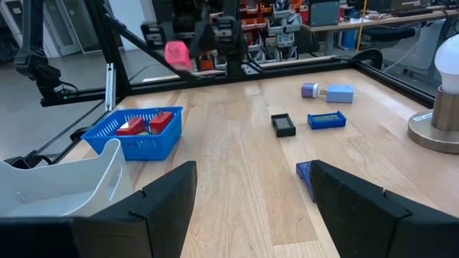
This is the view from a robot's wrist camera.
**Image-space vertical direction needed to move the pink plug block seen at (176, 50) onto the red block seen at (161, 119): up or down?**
Down.

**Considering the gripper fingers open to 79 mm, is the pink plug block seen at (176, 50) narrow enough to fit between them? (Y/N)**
Y.

